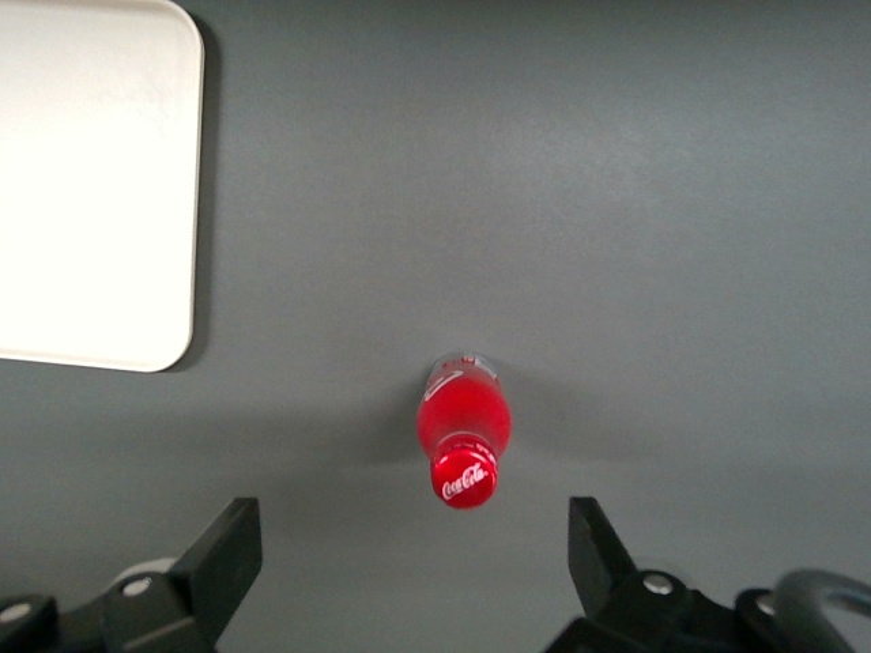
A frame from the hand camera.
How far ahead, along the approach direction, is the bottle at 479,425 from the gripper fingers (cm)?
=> 8.2
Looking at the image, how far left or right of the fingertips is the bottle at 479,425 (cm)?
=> 2.6 to the right
